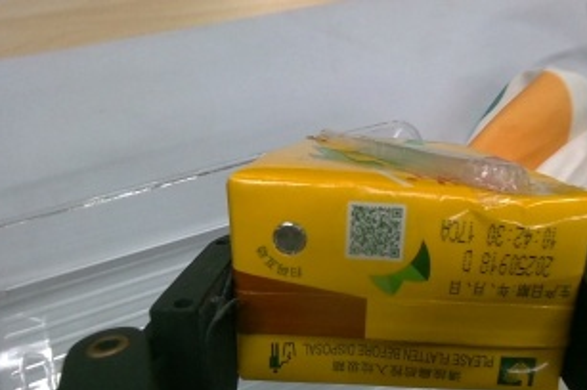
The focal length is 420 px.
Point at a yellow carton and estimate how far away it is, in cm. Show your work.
Location: (421, 266)
Opposite edges: (234, 258), (582, 274)
Size in pixels = √((582 - 234)² + (274 - 258)²) = 348 px
Physical size ≈ 6.4 cm
Depth = focal length · physical size / size in pixels = 420 · 6.4 / 348 = 7.7 cm
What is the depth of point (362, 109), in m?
0.323
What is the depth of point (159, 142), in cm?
28.5
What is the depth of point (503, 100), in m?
0.319
